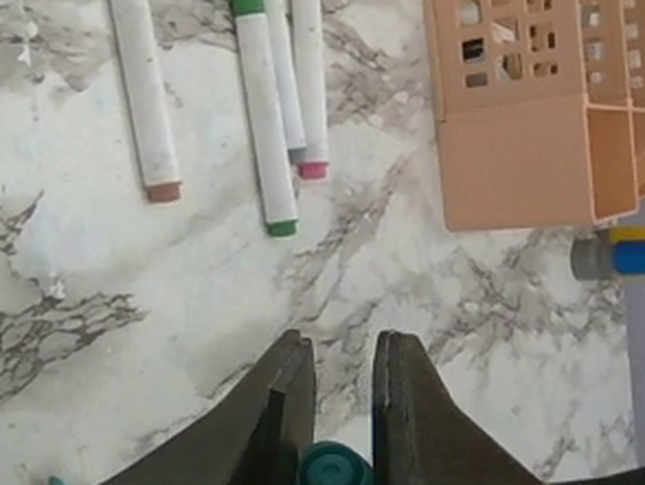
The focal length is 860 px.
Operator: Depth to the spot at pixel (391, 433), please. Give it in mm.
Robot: 98 mm
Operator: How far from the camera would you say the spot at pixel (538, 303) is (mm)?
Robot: 599 mm
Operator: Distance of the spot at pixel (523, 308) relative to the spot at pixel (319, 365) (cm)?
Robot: 23.0 cm
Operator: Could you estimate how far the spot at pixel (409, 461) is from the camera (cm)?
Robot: 8.8 cm
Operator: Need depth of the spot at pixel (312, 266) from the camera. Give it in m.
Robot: 0.393 m
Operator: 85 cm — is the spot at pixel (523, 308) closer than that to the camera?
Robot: yes
